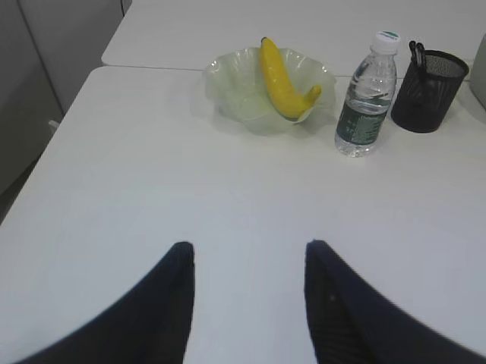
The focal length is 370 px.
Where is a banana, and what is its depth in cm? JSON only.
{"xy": [291, 104], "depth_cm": 58.2}
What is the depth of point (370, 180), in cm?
52.7
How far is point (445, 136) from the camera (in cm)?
60.4
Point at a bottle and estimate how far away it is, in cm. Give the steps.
Location: (370, 92)
Edges: (349, 155), (390, 31)
Apparent size = √((390 - 349)² + (155 - 31)²) = 131 px
True size ≈ 17.7 cm
Distance = focal length × true size / apparent size = 370 × 17.7 / 131 = 50.0 cm
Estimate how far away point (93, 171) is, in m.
0.513
